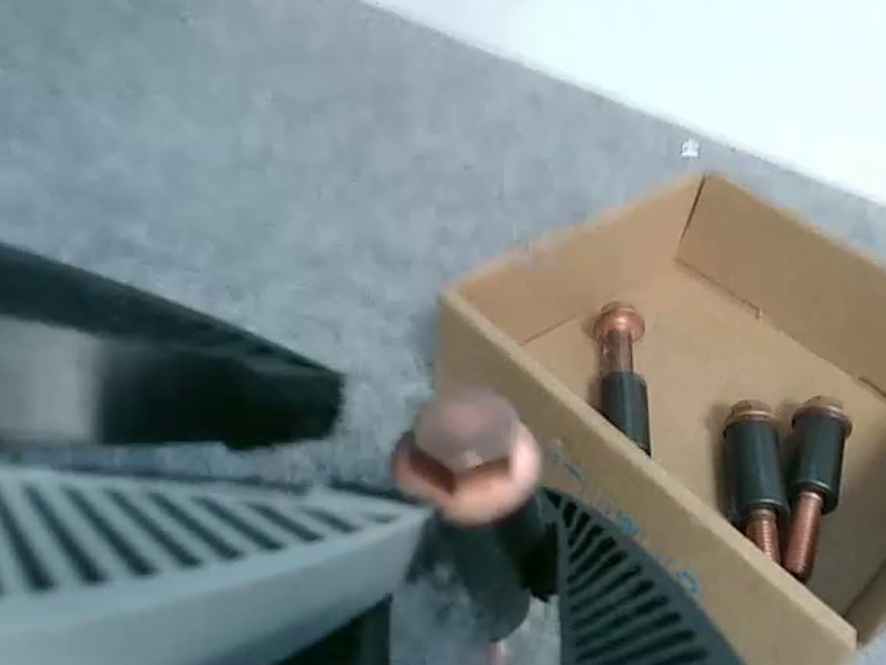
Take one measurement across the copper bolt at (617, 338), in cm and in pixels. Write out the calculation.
True span ≈ 1.8 cm
Edges: (595, 338), (639, 338)
Span in the image = 639 - 595 = 44 px
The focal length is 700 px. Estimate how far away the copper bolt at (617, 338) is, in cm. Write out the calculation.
Distance = focal length · true span / span in the image = 700 · 1.8 / 44 = 28.6 cm
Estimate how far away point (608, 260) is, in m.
0.29
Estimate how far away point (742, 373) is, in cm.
29.1
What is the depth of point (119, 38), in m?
0.45
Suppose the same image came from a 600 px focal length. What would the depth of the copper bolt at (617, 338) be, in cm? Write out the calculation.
Distance = focal length · true span / span in the image = 600 · 1.8 / 44 = 24.5 cm
